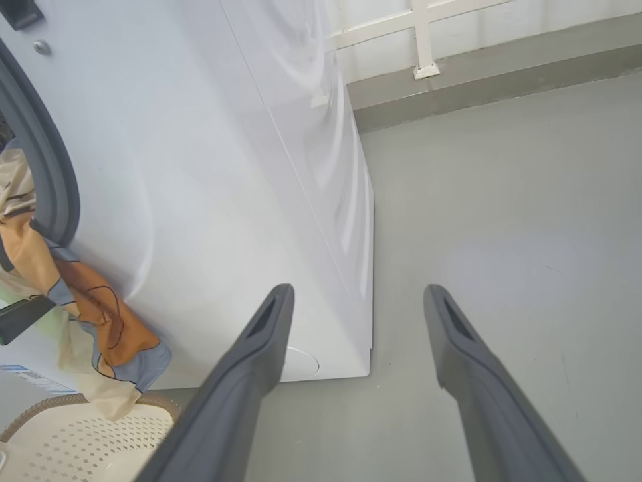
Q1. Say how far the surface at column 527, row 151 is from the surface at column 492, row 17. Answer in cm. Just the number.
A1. 44.6

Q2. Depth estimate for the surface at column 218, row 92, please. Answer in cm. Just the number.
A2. 17.5

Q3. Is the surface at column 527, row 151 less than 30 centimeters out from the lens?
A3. no

